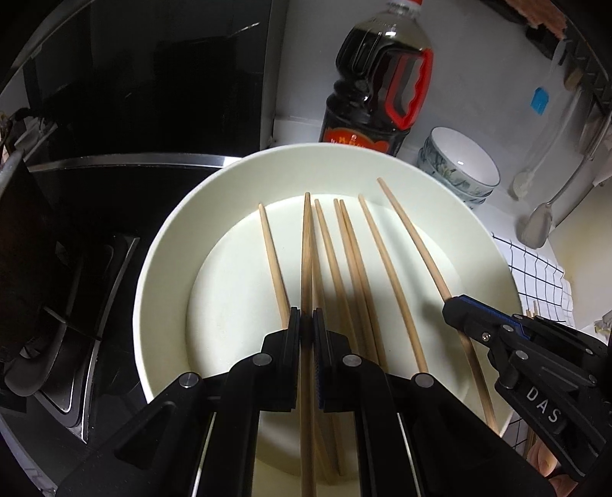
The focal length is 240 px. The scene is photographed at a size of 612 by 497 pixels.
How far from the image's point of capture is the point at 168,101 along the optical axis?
0.208m

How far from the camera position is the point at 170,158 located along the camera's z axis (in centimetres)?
27.8

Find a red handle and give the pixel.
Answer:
(422,91)

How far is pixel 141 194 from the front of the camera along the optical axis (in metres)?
0.246

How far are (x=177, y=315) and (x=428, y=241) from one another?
25.1 cm

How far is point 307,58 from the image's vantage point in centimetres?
22.9

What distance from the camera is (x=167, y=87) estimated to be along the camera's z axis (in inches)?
7.52

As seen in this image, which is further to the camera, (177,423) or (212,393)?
(212,393)

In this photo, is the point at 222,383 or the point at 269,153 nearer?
the point at 222,383

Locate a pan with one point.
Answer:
(42,267)

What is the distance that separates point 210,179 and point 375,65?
0.177m

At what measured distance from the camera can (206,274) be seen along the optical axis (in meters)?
0.177

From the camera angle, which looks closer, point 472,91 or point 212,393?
point 212,393

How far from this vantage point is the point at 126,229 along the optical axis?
216mm

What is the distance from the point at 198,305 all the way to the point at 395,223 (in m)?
0.208

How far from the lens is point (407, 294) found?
19.9cm

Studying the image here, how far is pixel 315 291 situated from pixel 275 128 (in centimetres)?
26.3

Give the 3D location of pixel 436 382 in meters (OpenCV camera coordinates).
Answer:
(0.045, 0.043, 0.063)

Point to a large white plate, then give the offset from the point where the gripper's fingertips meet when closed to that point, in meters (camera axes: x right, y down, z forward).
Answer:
[168,244], offset (-0.088, -0.042, 0.002)

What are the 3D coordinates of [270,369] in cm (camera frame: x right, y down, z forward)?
(-1.3, 4.0, 7.5)
